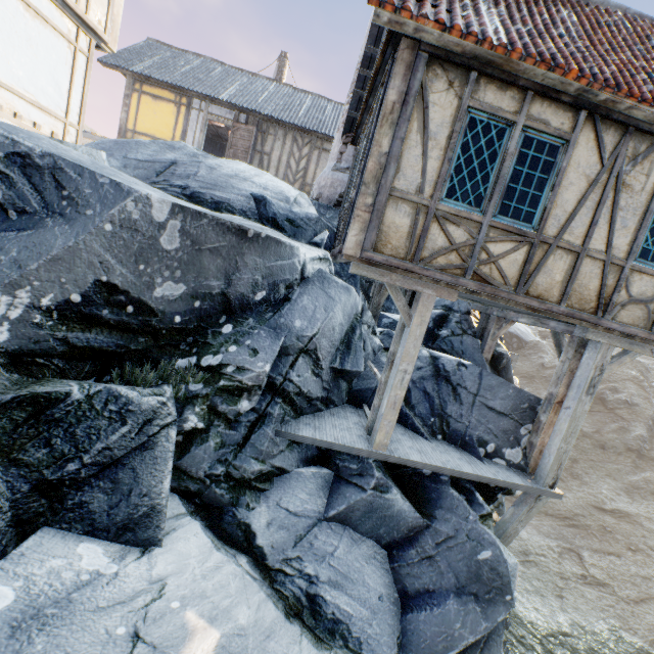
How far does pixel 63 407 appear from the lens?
3.31 m

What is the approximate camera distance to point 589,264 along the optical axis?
203 inches

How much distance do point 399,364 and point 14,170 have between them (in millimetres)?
5159

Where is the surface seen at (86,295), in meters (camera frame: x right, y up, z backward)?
(-2.61, 0.34, -3.54)

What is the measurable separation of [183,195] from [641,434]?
91.0ft

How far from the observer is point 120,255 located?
360 centimetres

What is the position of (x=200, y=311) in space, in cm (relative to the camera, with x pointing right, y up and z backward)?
(-180, 23, -467)

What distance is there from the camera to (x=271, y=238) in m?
5.00

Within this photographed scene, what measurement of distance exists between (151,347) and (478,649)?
7.12 m

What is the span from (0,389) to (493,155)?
658 centimetres

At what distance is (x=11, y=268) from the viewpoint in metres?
3.01

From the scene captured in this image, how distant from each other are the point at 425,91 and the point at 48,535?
6803 mm

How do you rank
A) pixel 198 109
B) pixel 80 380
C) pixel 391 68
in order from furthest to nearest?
pixel 198 109 > pixel 391 68 > pixel 80 380

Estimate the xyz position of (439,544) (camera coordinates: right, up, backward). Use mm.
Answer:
(1969, -3787, -5703)

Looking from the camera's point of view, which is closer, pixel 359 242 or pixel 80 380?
pixel 80 380

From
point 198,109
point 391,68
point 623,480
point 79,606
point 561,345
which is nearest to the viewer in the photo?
point 79,606

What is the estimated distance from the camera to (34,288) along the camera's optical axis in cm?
318

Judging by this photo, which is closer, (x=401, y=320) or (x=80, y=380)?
(x=80, y=380)

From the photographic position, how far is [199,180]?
6277mm

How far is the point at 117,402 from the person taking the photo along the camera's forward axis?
11.7 feet

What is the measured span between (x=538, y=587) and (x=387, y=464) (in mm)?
11228

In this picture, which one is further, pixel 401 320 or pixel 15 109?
pixel 15 109

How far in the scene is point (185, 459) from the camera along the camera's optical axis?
4.59 meters
